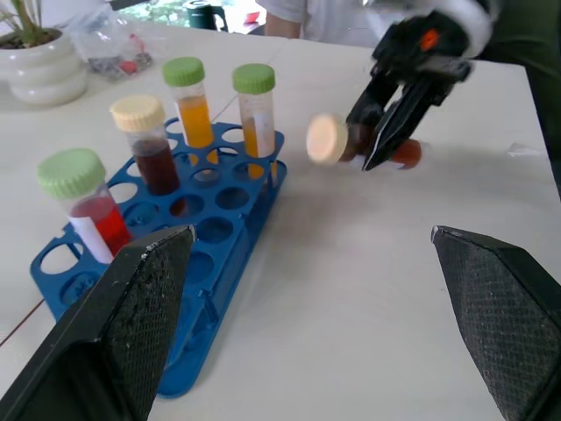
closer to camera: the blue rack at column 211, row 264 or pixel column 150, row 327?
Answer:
pixel column 150, row 327
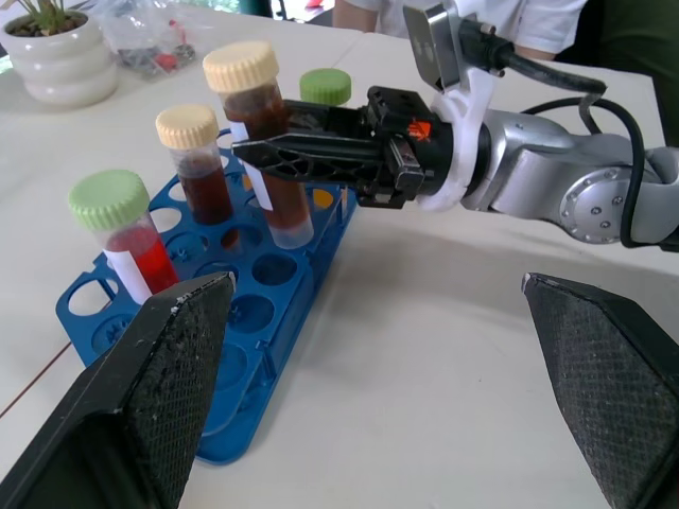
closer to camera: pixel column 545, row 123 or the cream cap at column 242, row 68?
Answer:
the cream cap at column 242, row 68
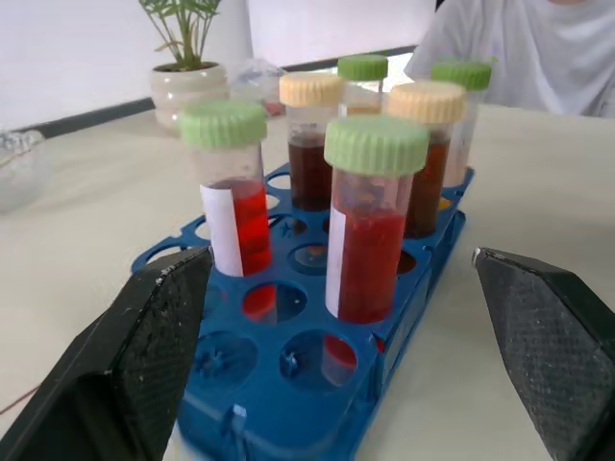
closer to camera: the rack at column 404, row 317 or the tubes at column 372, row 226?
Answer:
the tubes
